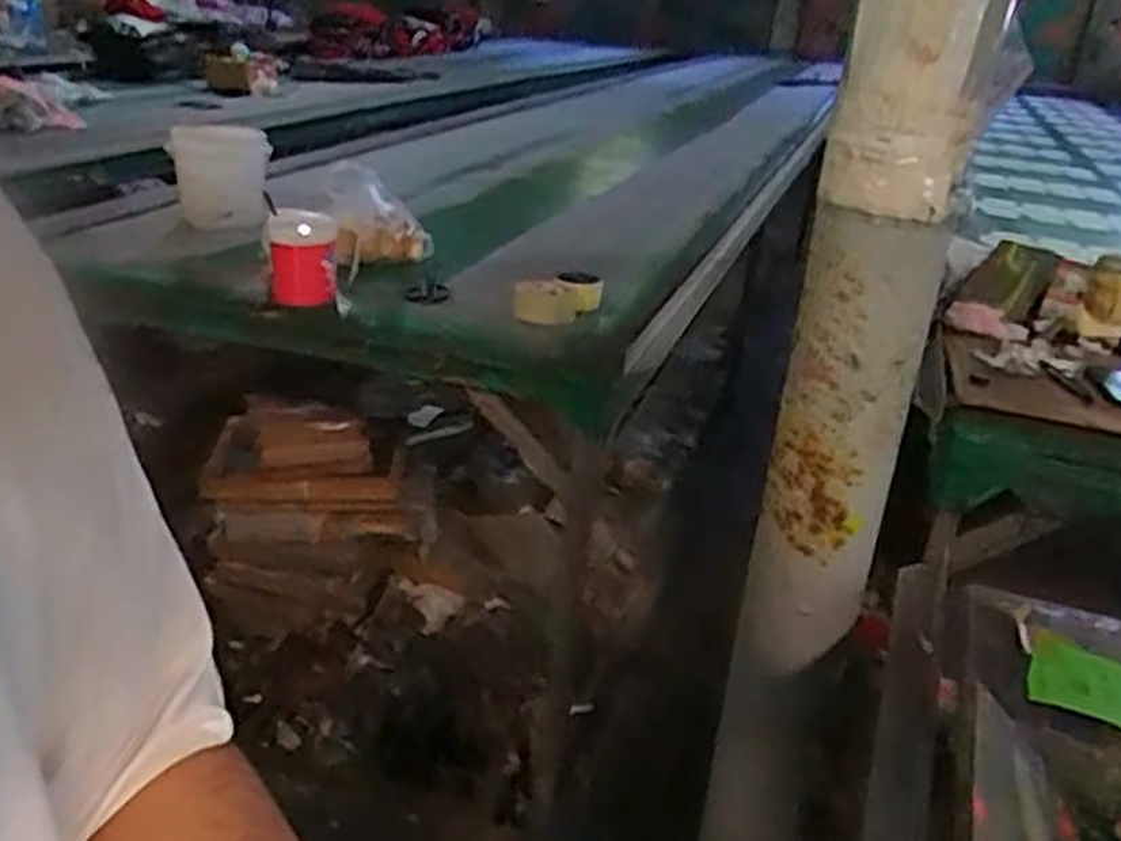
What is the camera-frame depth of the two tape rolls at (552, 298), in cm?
167.1
